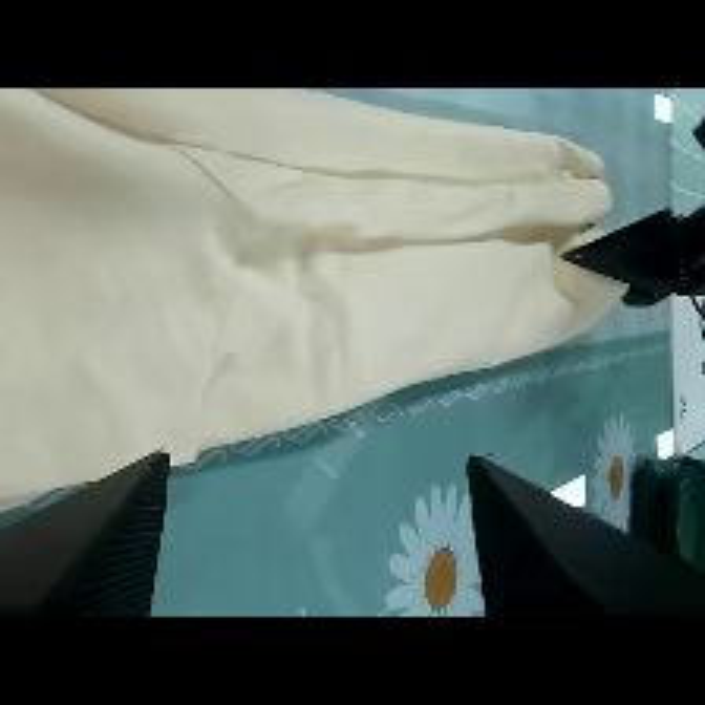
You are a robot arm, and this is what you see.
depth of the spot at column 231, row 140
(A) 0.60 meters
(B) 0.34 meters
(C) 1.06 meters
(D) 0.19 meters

B

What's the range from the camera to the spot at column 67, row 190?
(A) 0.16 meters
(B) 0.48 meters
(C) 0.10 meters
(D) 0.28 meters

D

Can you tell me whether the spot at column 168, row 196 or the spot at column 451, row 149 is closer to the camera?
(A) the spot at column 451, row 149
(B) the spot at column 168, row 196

B

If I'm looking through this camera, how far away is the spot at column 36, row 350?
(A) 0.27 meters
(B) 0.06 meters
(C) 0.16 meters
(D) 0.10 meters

A

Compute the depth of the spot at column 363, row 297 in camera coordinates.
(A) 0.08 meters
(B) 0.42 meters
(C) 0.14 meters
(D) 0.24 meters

B

